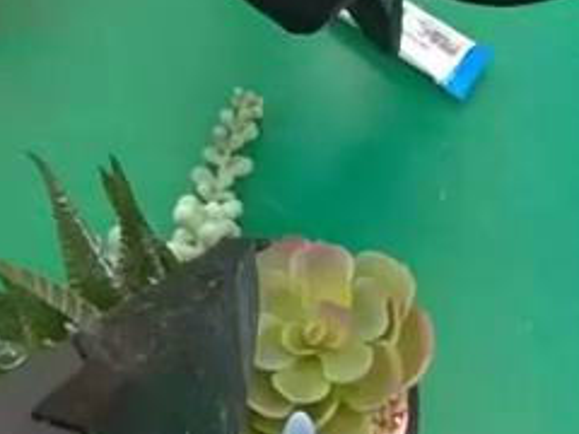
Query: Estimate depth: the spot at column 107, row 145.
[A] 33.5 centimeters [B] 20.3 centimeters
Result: A
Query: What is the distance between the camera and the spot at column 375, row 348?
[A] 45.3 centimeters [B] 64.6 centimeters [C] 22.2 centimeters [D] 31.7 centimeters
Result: C
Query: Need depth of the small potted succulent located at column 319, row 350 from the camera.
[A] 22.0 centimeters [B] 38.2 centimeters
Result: A
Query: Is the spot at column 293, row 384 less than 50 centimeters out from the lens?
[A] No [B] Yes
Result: B
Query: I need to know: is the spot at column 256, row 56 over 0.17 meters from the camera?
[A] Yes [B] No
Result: A
